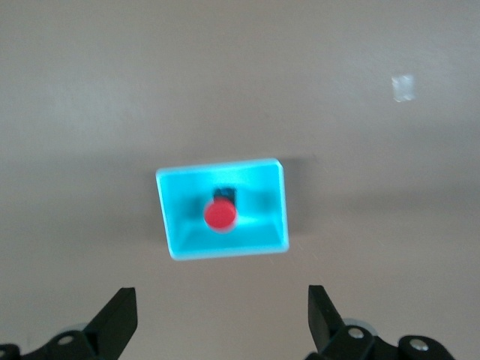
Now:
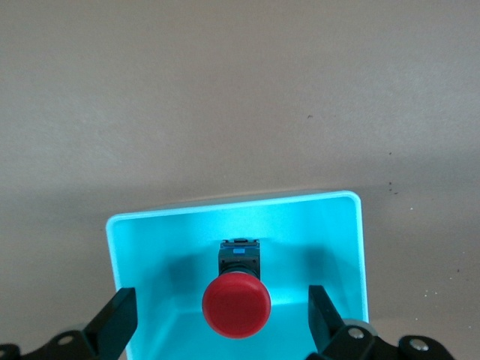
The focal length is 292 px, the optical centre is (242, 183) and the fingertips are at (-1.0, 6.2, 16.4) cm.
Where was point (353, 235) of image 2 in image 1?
[278, 186]
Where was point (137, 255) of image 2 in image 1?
[170, 194]
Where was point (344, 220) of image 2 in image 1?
[276, 177]
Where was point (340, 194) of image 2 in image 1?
[273, 163]
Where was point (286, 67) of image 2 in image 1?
[253, 84]
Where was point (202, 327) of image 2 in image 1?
[204, 233]
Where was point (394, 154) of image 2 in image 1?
[316, 139]
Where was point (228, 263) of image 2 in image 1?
[217, 197]
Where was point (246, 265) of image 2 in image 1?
[226, 198]
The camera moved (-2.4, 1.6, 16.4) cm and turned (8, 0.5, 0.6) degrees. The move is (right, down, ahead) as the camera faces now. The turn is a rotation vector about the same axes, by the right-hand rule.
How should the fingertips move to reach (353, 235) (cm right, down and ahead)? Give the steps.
In image 1: (278, 186)
Lens distortion: small
Corrected for the turn = (278, 186) rotated by (-8, -0.5, -0.6) degrees = (276, 227)
Parallax in x = 276 - 353 = -77 px
Pixels from centre = 276 - 242 = 34 px
Depth = (focal length * move right - pixels from centre * move ahead) / parallax = (292 * (-2.4) - 34 * 16.4) / (-77) = (-700.8 - 557.6) / (-77) = -1258.4 / (-77) = 16.3 cm
Right of the camera = (x - centre x) * depth / focal length = (353 - 242) * 16.3 / 292 = 6.2 cm
Down from the camera = (y - centre y) * depth / focal length = (235 - 183) * 16.3 / 292 = 2.9 cm
From the fingertips = (right, down, depth) - fingertips = (6.2, 2.9, 16.3) - (-1.0, 6.2, 16.4) = (7.2, -3.3, -0.1) cm
Between the fingers? no
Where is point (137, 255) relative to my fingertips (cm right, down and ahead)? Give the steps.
In image 1: (170, 194)
Lens distortion: small
Corrected for the turn = (170, 194) rotated by (-8, -0.5, -0.6) degrees = (166, 236)
Parallax in x = 166 - 137 = 29 px
Pixels from centre = 166 - 242 = -76 px
Depth = (focal length * move right - pixels from centre * move ahead) / parallax = (292 * (-2.4) - (-76) * 16.4) / 29 = (-700.8 - (-1246.4)) / 29 = 545.6 / 29 = 18.8 cm
Right of the camera = (x - centre x) * depth / focal length = (137 - 242) * 18.8 / 292 = -6.8 cm
Down from the camera = (y - centre y) * depth / focal length = (255 - 183) * 18.8 / 292 = 4.6 cm
From the fingertips = (right, down, depth) - fingertips = (-6.8, 4.6, 18.8) - (-1.0, 6.2, 16.4) = (-5.8, -1.6, 2.4) cm
Between the fingers? no
